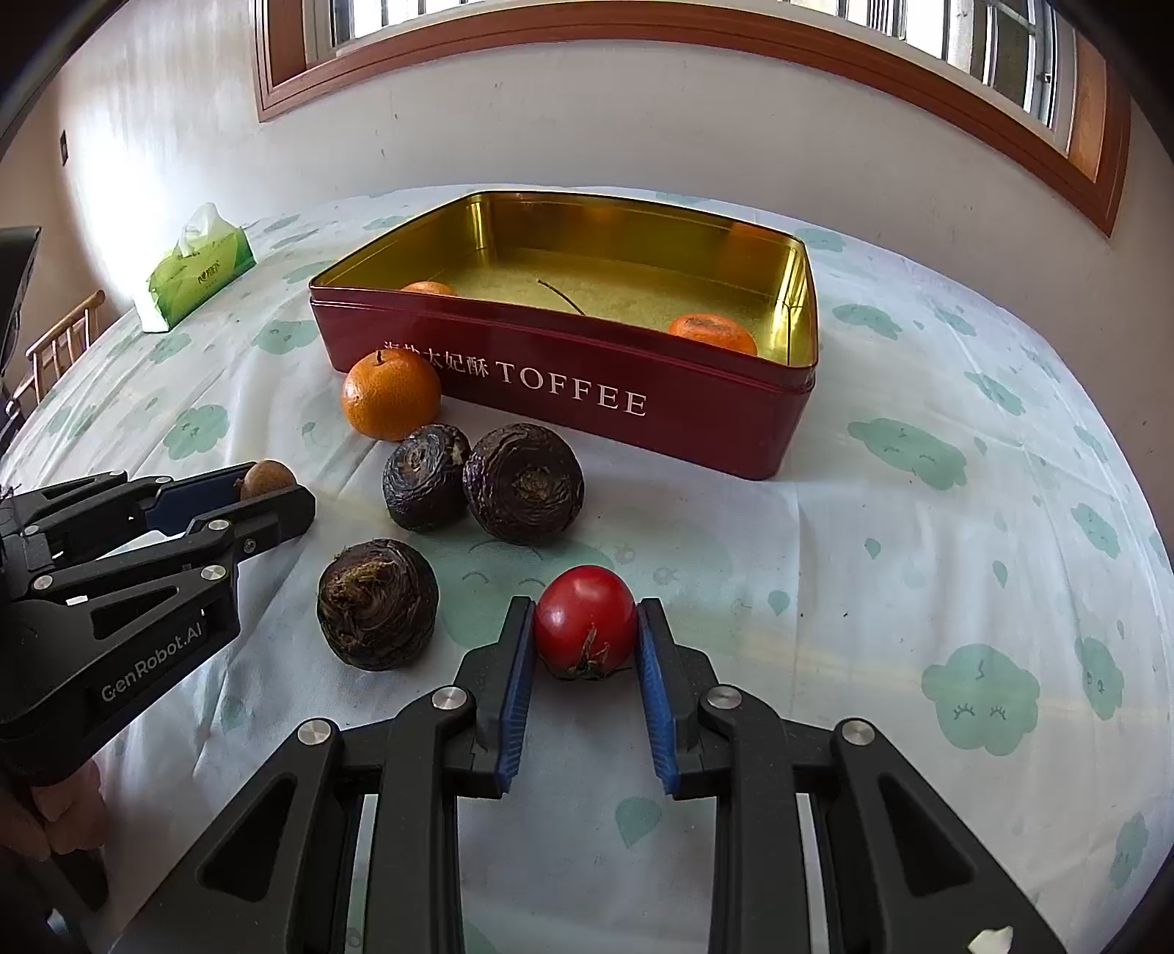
[request] Judging by the image, how wide do you think the red tomato at 585,617 is in cm?
[reply] 2.5cm
[request] If you measured from the camera, would the orange fruit at 393,389 or the dark fruit at 376,594 be closer?
[reply] the dark fruit
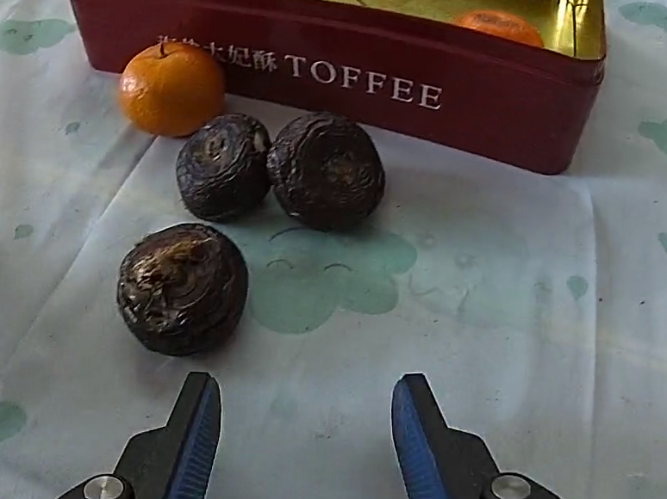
[request] Judging by the image, how wide do you think the dark fruit at 185,280 is in cm?
[reply] 3.6cm
[request] If you measured from the camera, would the orange fruit at 171,89 or the dark fruit at 185,280 be closer?
[reply] the dark fruit
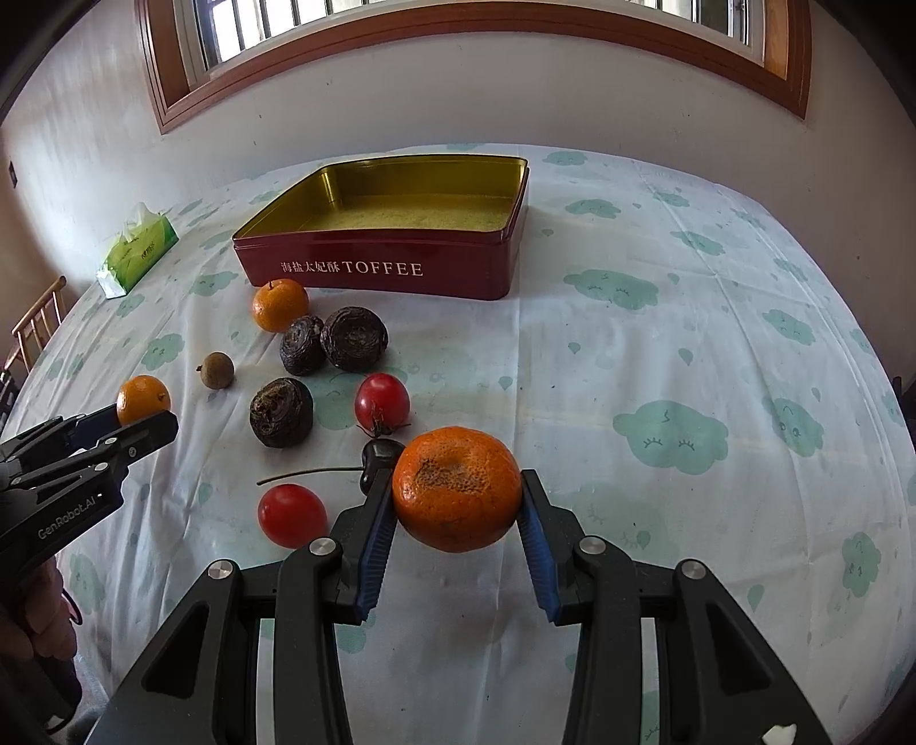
[request] Judging by the image, how wide do you think the orange fruit at 456,482 is in cm?
[reply] 3.8cm
[request] If you measured from the camera, would the red tomato at 291,510 or the orange fruit at 456,482 be closer?
[reply] the orange fruit
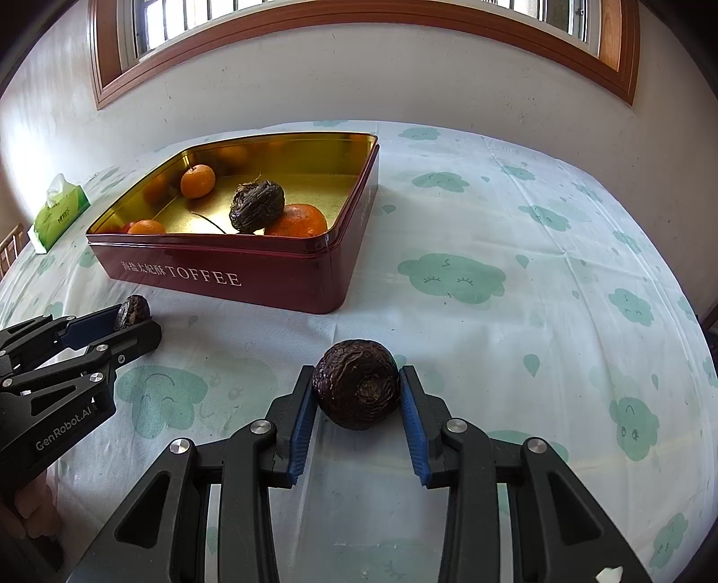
[request] If you measured from the camera, would the dark fruit at 355,379 or the orange fruit at 198,180 be closer?
[reply] the dark fruit
